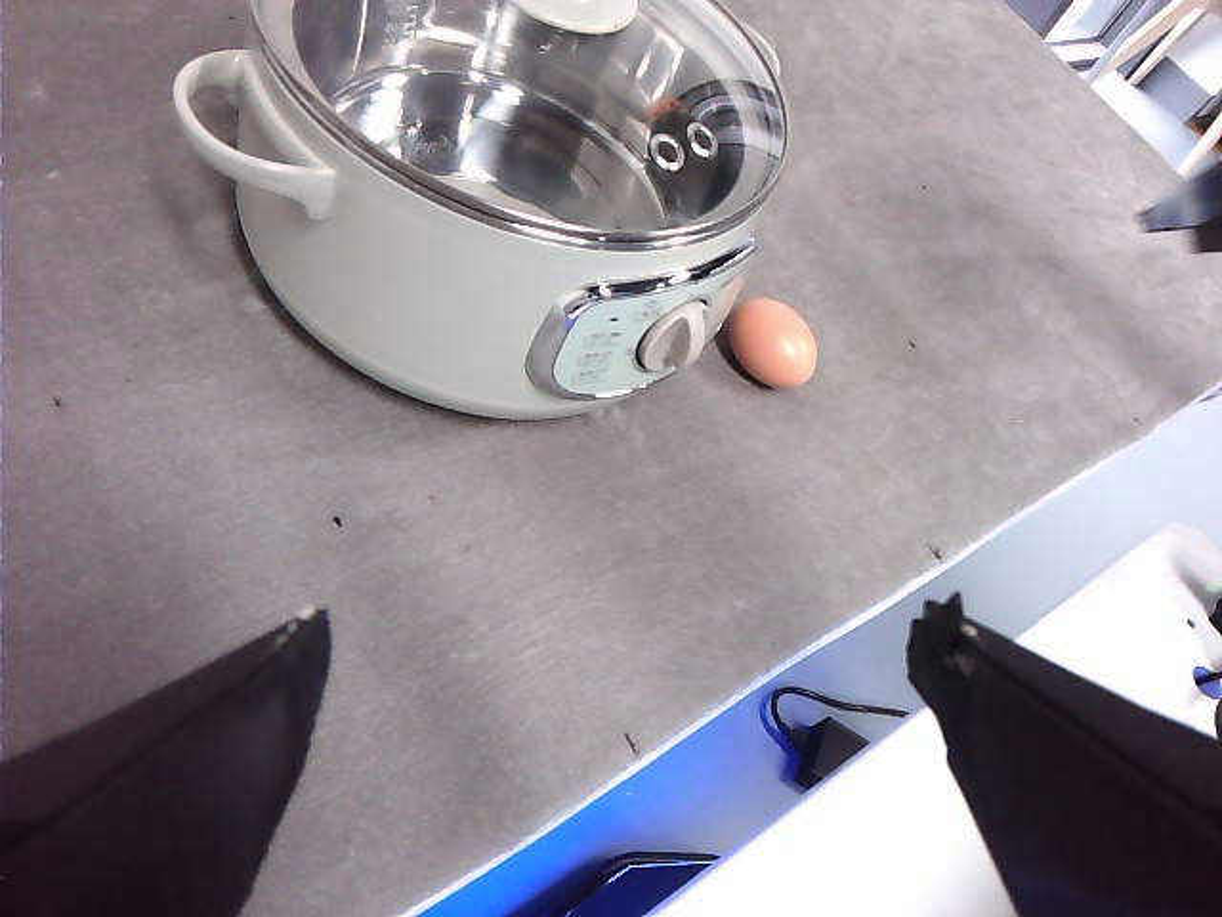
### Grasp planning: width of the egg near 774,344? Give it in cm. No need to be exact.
5 centimeters

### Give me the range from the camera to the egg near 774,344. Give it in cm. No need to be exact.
50 centimeters

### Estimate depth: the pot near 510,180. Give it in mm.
483 millimeters

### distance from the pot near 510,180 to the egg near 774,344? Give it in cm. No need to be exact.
17 centimeters

